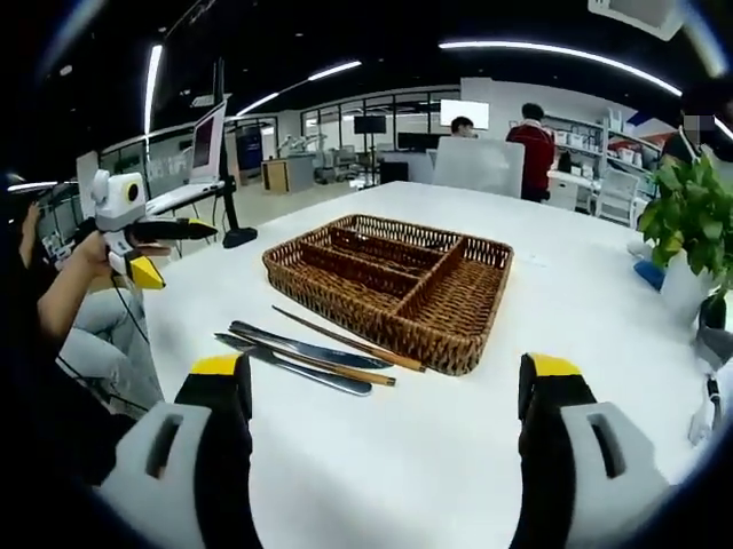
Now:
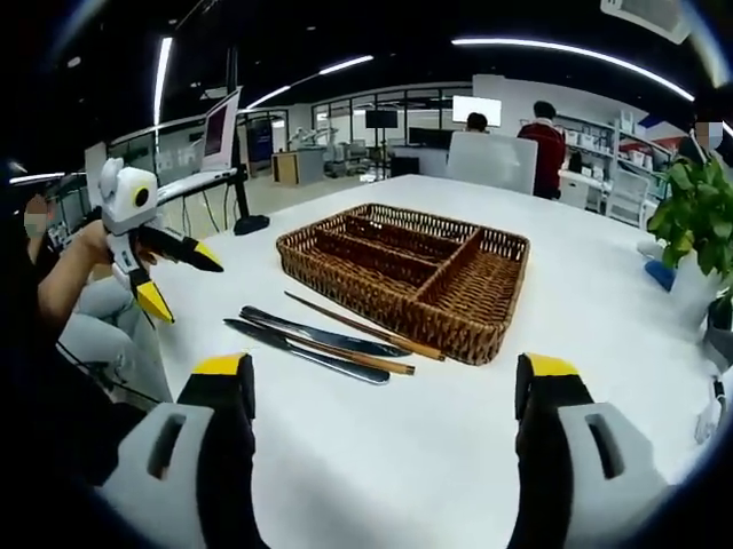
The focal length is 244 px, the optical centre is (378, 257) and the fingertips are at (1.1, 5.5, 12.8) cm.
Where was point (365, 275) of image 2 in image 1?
[349, 287]
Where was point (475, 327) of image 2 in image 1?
[453, 340]
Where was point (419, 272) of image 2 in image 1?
[401, 284]
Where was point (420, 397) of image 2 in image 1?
[403, 408]
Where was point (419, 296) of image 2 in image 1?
[399, 310]
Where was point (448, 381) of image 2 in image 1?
[429, 392]
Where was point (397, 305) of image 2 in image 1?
[377, 320]
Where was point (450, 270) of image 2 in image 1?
[432, 282]
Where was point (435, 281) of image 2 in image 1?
[416, 294]
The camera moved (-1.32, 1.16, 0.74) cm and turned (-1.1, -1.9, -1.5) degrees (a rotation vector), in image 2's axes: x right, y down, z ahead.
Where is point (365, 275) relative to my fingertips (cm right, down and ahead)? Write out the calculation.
Match in image 1: (349, 287)
Lens distortion: small
Corrected for the turn = (349, 287) rotated by (1.1, 1.9, 1.5) degrees = (357, 282)
Disparity in x = 357 - 365 = -8 px, too small to triangulate
Depth by eye ~ 36.1 cm
Right of the camera = (x - centre x) * depth / focal length = (365 - 378) * 36.1 / 244 = -1.9 cm
Down from the camera = (y - centre y) * depth / focal length = (275 - 257) * 36.1 / 244 = 2.7 cm
Offset = (right, down, depth) - fingertips = (-1.9, 2.7, 36.1) - (1.1, 5.5, 12.8) = (-3.0, -2.8, 23.3) cm
Between the fingers? no
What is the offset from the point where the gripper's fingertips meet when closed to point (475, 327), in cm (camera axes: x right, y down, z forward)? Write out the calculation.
Match in image 1: (453, 340)
Lens distortion: too large to triangulate
Depth by eye ~ 19.6 cm
Right of the camera ~ 8.6 cm
Down from the camera ~ 6.2 cm
Offset = (right, down, depth) - fingertips = (8.6, 6.2, 19.6) - (1.1, 5.5, 12.8) = (7.5, 0.7, 6.8) cm
Between the fingers? no
